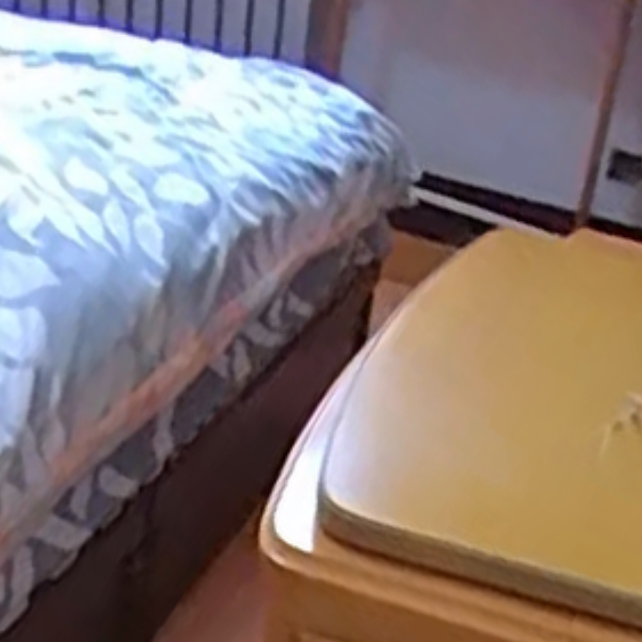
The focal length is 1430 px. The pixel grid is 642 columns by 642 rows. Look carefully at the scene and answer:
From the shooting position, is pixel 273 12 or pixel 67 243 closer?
pixel 67 243

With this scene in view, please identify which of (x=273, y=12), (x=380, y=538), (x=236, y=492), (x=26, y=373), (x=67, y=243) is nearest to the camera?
(x=380, y=538)

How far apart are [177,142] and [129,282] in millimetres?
355

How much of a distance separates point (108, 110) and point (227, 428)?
453 mm

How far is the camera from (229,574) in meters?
1.242

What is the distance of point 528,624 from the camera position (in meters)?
1.131

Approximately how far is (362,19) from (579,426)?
1.521 metres

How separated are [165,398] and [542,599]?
0.728 metres

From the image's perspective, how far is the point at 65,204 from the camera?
5.509 ft

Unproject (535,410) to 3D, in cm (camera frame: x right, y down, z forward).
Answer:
(23.6, 9.7, 155.8)

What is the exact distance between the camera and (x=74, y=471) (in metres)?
1.599

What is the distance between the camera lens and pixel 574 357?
1.572 meters

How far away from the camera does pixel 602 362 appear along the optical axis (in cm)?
155.2

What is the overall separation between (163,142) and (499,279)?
1.640 feet

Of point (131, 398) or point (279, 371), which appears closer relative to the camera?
point (131, 398)

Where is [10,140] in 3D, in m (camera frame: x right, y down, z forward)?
(-0.381, -0.219, 1.835)

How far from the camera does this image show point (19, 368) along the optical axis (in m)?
1.438

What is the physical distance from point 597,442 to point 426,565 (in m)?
0.410

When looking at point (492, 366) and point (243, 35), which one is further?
point (243, 35)

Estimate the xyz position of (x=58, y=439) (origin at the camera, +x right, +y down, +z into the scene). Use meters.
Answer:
(-0.265, 0.121, 1.468)

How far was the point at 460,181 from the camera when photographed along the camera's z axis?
2804 mm

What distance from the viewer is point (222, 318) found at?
5.940 feet

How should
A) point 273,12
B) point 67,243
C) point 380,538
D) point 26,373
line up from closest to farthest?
1. point 380,538
2. point 26,373
3. point 67,243
4. point 273,12
